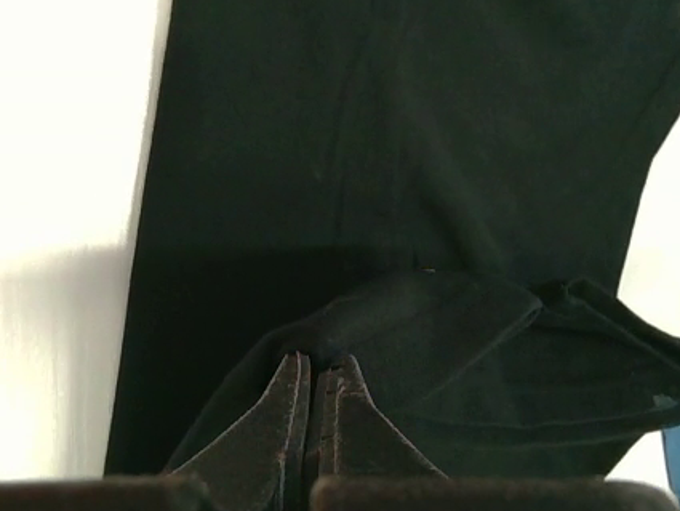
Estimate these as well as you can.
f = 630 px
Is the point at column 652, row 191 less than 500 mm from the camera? yes
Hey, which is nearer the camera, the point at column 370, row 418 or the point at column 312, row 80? the point at column 370, row 418
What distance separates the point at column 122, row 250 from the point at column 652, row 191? approx. 299 mm
